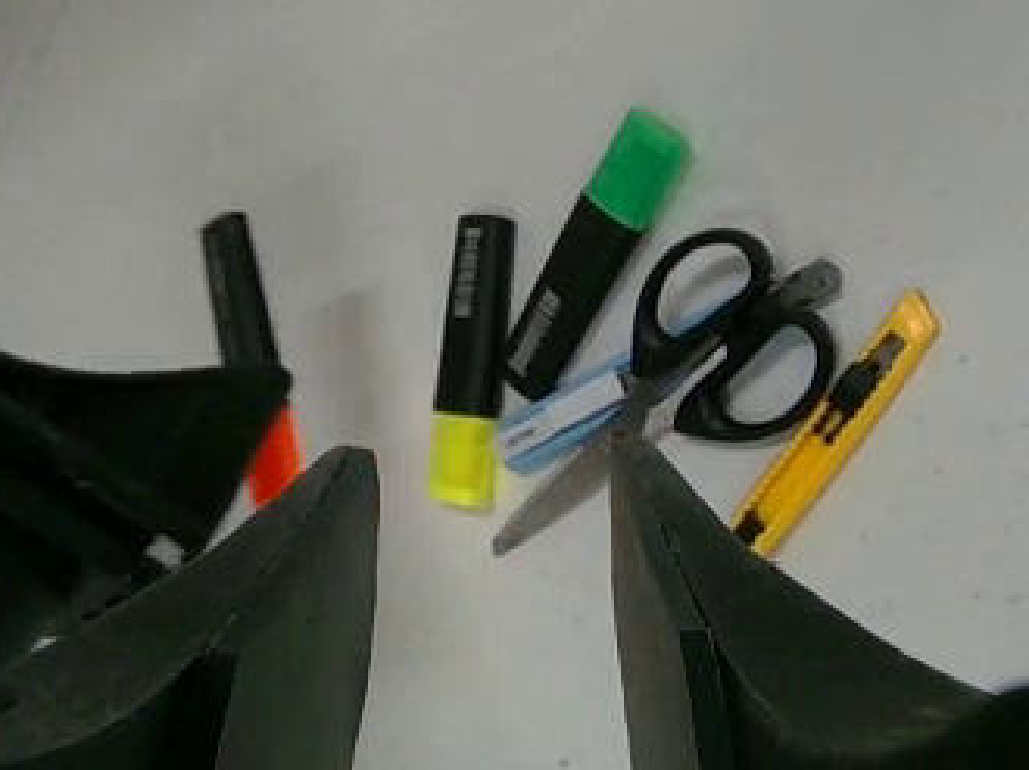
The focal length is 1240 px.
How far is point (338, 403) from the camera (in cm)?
51.1
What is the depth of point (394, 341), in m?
0.489
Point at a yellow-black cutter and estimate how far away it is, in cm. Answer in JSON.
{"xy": [843, 422], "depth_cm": 35.1}
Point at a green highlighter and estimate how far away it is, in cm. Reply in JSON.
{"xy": [594, 247], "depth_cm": 40.5}
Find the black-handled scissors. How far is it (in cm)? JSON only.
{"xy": [734, 347], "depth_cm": 36.8}
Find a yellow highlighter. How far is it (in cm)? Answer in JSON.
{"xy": [463, 363], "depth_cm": 44.3}
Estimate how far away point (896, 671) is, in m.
0.079
